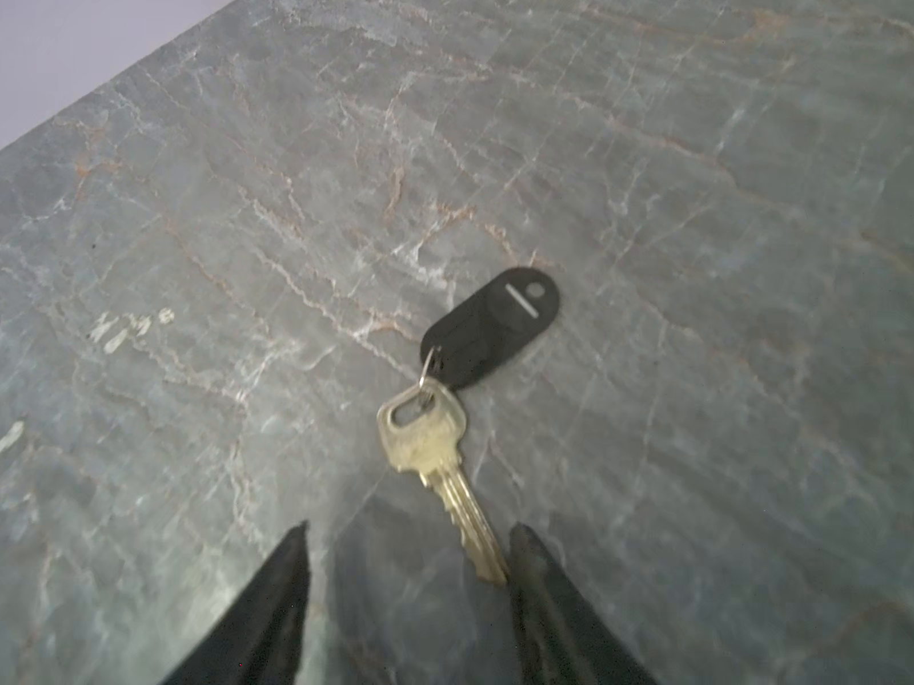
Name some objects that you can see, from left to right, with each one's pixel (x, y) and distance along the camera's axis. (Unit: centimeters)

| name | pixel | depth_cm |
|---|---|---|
| brass key | [427, 446] | 11.2 |
| black key tag | [487, 329] | 12.1 |

